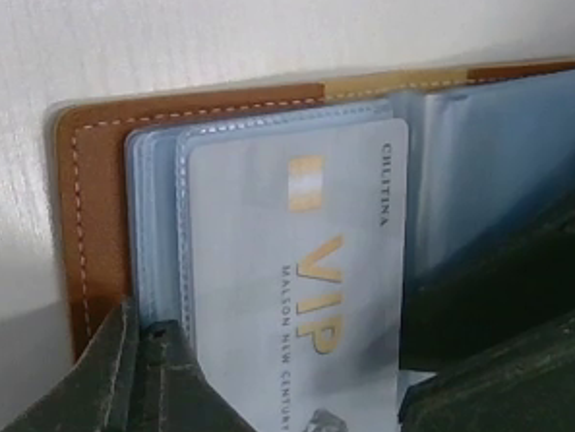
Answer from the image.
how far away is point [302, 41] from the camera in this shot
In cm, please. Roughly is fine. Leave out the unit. 16
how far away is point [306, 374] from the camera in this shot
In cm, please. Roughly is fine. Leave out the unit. 17
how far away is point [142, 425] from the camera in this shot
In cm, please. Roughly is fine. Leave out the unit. 9
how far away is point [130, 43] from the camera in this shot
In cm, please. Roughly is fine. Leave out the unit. 14
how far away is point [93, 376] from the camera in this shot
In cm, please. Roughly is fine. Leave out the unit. 11
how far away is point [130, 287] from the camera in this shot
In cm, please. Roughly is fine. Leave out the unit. 14
